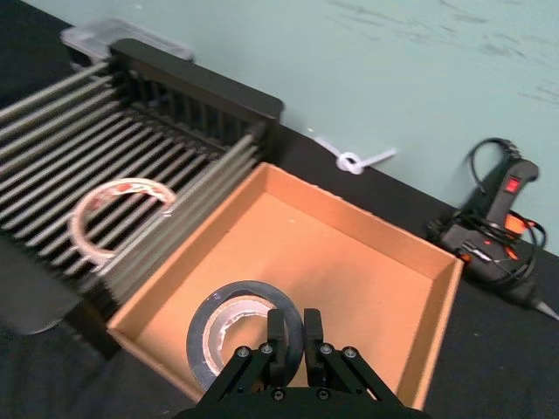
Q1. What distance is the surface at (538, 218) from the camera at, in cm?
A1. 33.5 cm

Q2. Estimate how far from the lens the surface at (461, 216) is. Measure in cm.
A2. 31.2 cm

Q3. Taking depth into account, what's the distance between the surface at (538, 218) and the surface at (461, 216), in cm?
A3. 9.1 cm

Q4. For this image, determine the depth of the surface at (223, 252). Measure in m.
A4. 0.319 m

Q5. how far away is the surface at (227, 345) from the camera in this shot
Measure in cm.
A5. 26.7 cm

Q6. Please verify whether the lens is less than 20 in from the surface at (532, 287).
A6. yes

